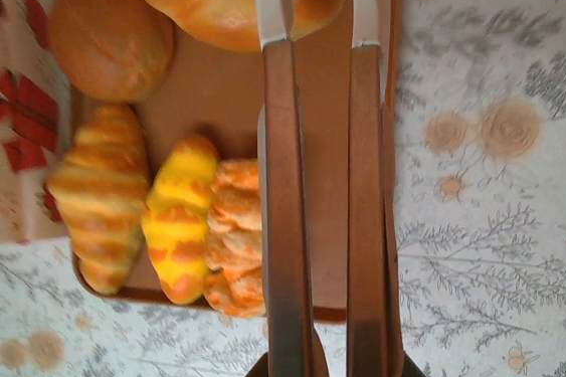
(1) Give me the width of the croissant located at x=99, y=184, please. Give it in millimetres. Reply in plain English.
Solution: The width of the croissant located at x=99, y=184 is 65 millimetres.
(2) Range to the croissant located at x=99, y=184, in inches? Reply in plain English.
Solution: From the lens, the croissant located at x=99, y=184 is about 11.3 inches away.
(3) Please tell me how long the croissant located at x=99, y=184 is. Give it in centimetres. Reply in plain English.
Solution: In the real world, the longest dimension of the croissant located at x=99, y=184 is about 14.0 centimetres.
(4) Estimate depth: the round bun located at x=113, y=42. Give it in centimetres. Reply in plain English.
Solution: The estimated depth of the round bun located at x=113, y=42 from the camera is 27.5 centimetres.
